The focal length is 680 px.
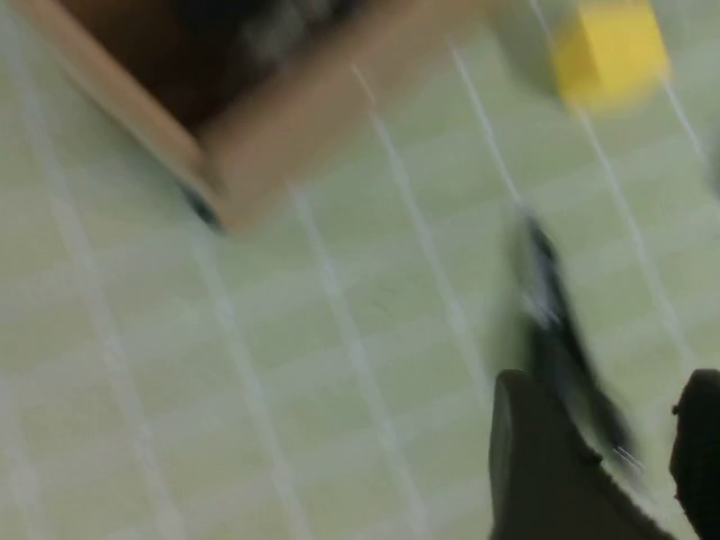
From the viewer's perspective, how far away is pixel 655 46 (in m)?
0.300

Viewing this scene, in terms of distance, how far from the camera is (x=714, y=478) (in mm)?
105

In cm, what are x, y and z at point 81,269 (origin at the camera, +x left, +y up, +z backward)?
(11.9, 0.7, -29.9)

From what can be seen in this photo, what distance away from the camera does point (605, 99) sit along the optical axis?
0.320 metres

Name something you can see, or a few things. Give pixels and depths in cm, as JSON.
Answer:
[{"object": "metal shaft", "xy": [563, 336], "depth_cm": 31.7}]

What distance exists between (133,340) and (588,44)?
0.235m

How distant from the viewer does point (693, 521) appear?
11.2 centimetres

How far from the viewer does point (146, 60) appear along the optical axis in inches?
11.84

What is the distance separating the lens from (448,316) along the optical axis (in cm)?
31.3

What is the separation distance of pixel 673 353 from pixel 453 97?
0.523 ft

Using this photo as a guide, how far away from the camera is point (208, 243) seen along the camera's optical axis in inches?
12.12

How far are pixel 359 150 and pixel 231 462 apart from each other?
153 millimetres

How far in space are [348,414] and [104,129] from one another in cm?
16.9

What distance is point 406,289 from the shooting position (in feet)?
1.028

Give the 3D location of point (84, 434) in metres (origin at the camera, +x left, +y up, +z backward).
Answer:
(0.113, -0.063, -0.288)
